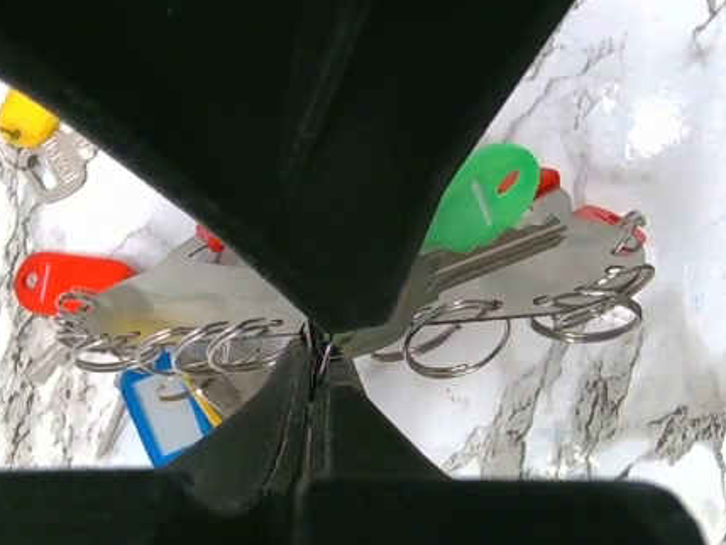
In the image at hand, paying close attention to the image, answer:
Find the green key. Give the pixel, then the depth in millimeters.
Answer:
(476, 198), 121 millimeters

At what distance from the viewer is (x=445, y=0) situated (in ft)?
0.231

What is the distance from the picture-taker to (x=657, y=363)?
0.217 metres

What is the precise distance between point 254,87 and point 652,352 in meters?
0.188

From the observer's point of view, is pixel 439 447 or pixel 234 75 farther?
pixel 439 447

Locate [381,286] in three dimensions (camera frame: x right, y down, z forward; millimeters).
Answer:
(3, 2, 101)

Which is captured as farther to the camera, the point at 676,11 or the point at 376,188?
the point at 676,11

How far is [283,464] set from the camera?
8.2cm

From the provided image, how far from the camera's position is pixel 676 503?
0.034 meters

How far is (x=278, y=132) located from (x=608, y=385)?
177 mm

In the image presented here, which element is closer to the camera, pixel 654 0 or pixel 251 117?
pixel 251 117

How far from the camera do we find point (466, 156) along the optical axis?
8.8cm

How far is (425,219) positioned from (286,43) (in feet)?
0.118

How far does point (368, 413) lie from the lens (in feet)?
0.332

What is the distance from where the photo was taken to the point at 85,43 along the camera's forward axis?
0.053 metres

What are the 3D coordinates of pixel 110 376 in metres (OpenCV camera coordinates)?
(-0.089, 0.037, 0.231)

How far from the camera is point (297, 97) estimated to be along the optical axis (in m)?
0.071

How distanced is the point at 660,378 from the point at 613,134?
0.268ft
